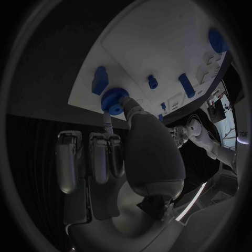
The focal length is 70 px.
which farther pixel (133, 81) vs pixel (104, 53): pixel (133, 81)
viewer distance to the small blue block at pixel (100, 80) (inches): 3
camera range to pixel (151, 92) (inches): 5
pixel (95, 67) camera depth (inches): 3
